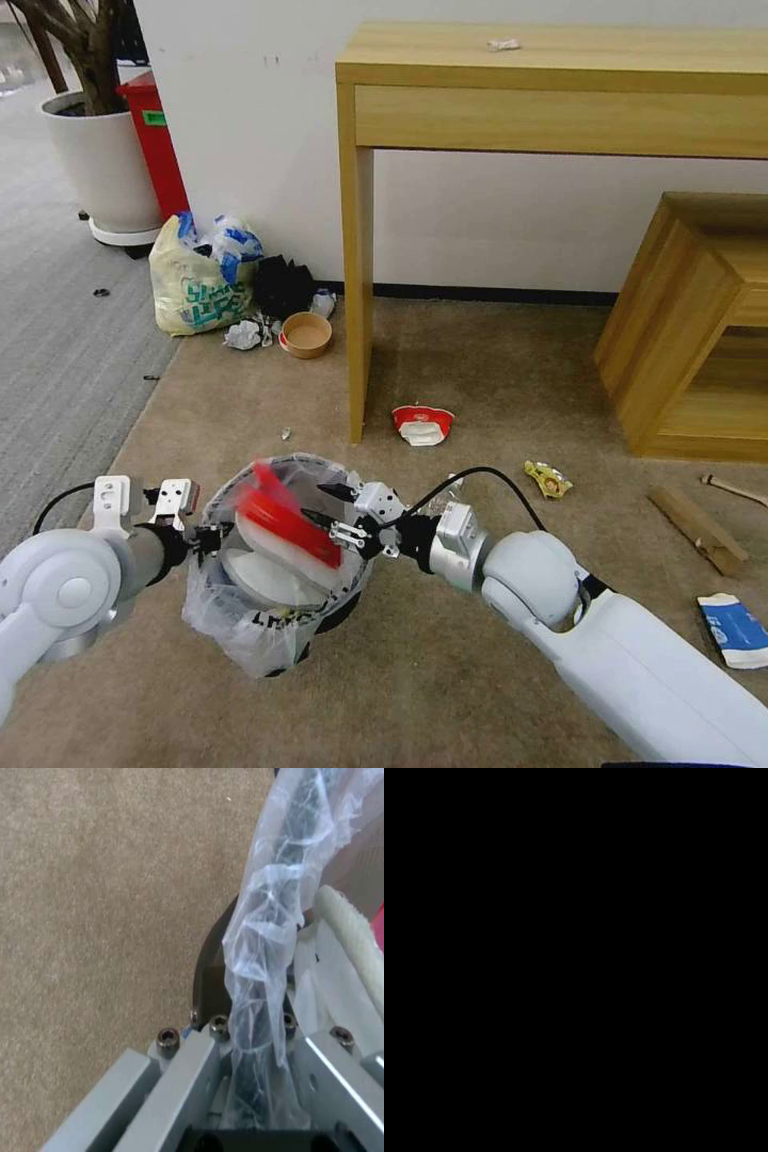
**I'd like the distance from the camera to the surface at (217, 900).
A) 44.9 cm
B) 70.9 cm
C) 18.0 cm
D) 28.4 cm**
A) 44.9 cm

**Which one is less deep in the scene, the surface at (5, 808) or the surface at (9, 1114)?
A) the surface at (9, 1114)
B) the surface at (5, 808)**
A) the surface at (9, 1114)

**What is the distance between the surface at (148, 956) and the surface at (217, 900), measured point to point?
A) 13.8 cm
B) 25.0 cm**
A) 13.8 cm

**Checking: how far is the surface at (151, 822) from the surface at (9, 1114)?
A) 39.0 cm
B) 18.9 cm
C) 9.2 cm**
A) 39.0 cm

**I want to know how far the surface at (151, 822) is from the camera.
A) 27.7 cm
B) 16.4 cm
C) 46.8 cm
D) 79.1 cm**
C) 46.8 cm

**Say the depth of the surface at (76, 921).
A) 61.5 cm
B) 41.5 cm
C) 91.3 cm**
B) 41.5 cm

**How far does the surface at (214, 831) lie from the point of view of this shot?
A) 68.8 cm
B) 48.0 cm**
B) 48.0 cm

